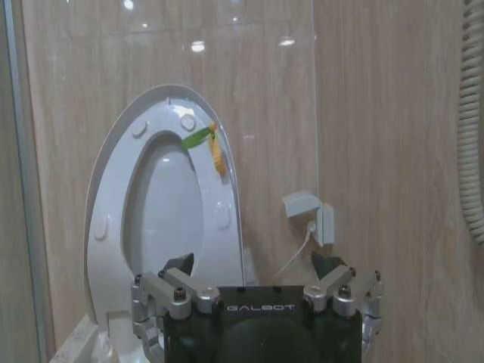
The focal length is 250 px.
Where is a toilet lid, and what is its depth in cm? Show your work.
Location: (162, 204)
Opposite edges: (86, 214), (237, 203)
Span in pixels = sqrt((237 - 86)**2 + (214 - 203)**2) = 151 px
Actual span ~ 37.0 cm
Depth = focal length * actual span / span in pixels = 250 * 37.0 / 151 = 61.3 cm
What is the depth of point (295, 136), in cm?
94.0
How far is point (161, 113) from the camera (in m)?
0.649
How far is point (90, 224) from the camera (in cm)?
58.7
